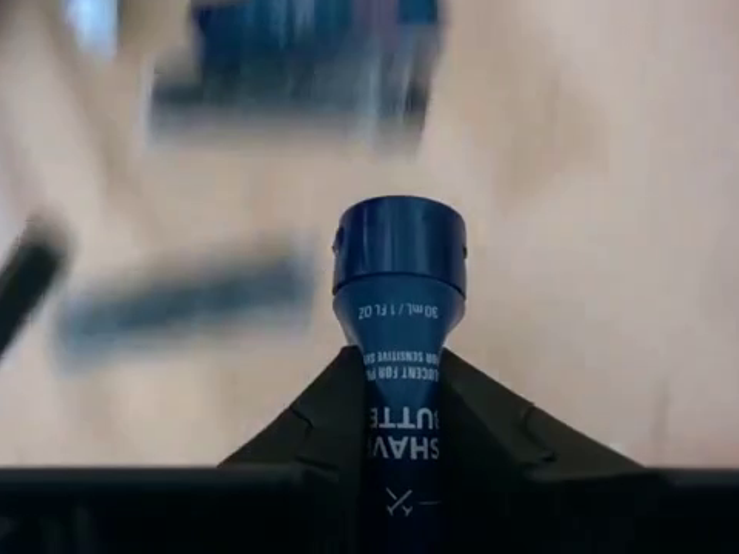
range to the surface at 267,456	6.0 centimetres.
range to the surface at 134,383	22.0 centimetres.
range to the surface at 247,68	21.2 centimetres.
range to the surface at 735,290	17.8 centimetres.
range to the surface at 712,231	18.0 centimetres.
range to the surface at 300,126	21.1 centimetres.
